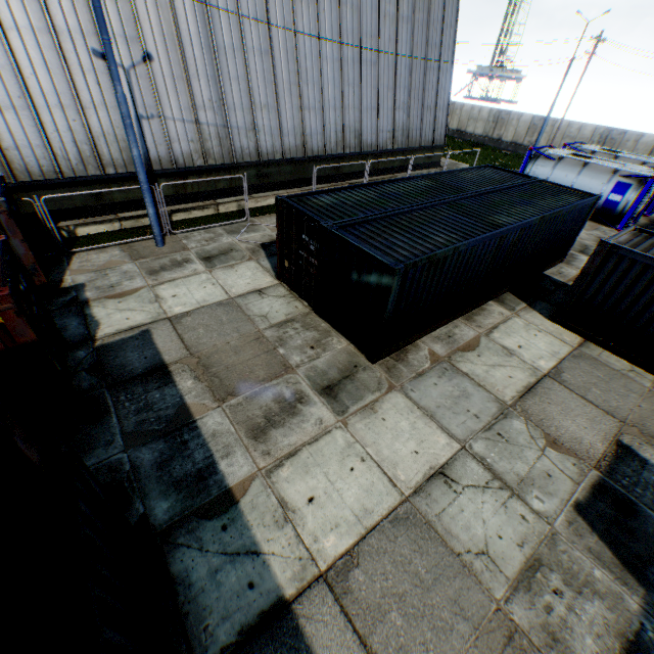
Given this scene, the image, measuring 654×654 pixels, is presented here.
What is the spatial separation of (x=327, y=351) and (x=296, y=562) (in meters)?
5.13

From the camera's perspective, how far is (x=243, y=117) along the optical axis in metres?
16.0

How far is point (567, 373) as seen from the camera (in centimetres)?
943

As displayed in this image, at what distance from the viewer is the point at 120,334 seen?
9.24m

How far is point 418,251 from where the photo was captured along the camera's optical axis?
8.20m

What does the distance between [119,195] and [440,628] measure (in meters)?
17.6

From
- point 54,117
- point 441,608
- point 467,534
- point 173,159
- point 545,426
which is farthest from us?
point 173,159

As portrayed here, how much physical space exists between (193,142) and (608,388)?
18.4 m

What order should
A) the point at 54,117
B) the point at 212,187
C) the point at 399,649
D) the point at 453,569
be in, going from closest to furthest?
the point at 399,649
the point at 453,569
the point at 54,117
the point at 212,187

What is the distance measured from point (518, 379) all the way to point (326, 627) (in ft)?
24.4

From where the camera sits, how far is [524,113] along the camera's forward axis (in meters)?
34.7

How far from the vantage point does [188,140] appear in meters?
15.0

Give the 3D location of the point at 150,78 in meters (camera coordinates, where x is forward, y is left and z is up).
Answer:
(13.41, 7.23, 10.20)

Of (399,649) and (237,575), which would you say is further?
(237,575)

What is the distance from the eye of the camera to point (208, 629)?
4.70 m

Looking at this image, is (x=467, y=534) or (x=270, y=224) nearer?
(x=467, y=534)

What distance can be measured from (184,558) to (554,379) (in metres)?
9.81

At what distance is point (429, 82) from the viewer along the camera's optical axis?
22.3 m

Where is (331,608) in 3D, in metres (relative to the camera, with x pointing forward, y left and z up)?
(4.99, -0.07, -4.30)

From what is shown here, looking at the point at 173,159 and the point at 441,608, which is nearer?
the point at 441,608

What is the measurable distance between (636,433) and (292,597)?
871 centimetres

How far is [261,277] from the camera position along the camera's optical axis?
12164 millimetres

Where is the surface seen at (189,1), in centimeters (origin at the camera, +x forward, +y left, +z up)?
(1333, 560, 1327)
